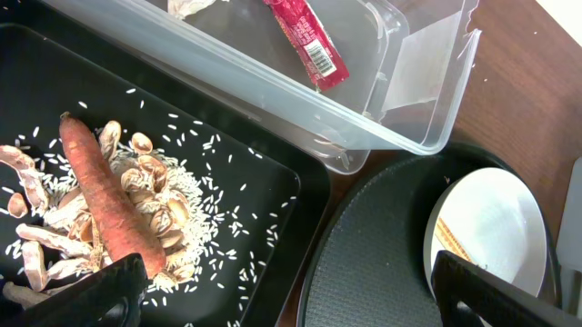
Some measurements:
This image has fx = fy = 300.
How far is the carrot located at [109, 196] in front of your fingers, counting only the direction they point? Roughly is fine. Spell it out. Nine centimetres.
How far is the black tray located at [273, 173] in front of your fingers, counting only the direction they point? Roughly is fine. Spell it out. Sixteen centimetres.
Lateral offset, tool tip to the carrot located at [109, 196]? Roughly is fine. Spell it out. Left: twelve centimetres.
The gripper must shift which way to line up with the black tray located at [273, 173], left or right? Left.
